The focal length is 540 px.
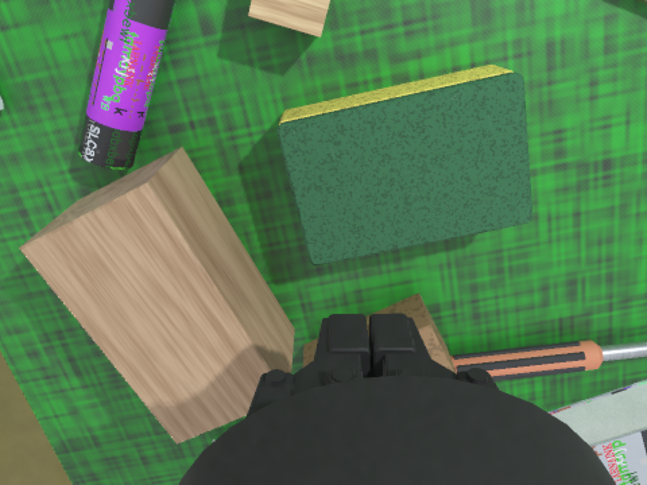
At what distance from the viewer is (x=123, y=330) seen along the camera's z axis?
0.661 feet

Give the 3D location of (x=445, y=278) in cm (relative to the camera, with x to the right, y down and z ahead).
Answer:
(5.7, 1.7, 25.2)

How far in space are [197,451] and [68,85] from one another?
196 millimetres

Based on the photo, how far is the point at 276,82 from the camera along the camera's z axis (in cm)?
21.6

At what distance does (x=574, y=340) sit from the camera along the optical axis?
0.875 ft

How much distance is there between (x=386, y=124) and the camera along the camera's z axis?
0.190m

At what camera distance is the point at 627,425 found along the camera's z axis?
0.855ft

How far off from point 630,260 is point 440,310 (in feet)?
0.297

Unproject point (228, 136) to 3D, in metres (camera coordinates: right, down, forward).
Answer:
(-0.039, -0.044, 0.224)

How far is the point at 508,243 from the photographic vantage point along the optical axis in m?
0.245

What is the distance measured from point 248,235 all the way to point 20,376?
0.142 metres

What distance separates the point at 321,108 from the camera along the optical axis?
0.667 ft

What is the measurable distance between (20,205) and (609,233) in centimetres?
26.3

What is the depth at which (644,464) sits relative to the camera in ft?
0.858

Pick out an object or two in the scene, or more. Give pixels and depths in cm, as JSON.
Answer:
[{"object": "sponge", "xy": [409, 163], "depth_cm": 19.6}, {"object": "screwdriver", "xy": [553, 357], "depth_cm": 25.5}, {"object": "battery", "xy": [124, 81], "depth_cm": 19.5}, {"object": "block", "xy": [167, 294], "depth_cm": 19.5}]
